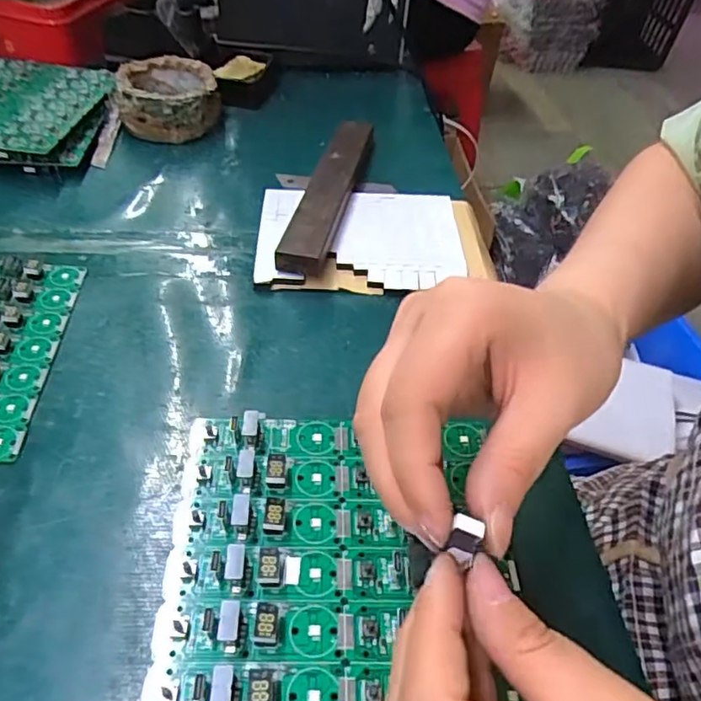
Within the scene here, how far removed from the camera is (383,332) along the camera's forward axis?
370 mm

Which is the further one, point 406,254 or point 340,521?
point 406,254

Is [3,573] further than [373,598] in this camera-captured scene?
Yes

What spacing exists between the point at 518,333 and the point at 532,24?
8.778 ft

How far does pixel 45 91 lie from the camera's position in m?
0.493

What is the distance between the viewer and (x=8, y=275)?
0.364m

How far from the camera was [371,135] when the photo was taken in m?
0.517

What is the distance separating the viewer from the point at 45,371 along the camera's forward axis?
1.063 feet

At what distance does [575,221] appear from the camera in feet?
3.650

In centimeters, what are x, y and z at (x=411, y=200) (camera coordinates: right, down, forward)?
(4.7, -11.6, 46.1)

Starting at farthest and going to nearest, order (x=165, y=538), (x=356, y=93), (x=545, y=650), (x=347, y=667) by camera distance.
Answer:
1. (x=356, y=93)
2. (x=165, y=538)
3. (x=347, y=667)
4. (x=545, y=650)

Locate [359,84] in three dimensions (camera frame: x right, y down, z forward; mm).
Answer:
(9, -274, 618)

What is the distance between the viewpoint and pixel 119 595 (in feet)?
0.803

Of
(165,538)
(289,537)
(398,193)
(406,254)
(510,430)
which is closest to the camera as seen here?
(510,430)

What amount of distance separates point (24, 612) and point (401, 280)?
0.906ft

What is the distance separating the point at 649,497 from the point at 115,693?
0.948 feet

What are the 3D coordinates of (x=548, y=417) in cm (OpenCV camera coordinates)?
(6.1, 2.1, 18.2)

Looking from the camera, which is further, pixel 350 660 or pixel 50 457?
pixel 50 457

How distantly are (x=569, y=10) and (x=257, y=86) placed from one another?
2.373 m

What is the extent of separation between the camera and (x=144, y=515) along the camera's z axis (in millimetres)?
272

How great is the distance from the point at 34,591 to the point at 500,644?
0.197 meters

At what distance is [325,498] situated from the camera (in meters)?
0.252

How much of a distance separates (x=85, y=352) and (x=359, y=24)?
0.459 meters
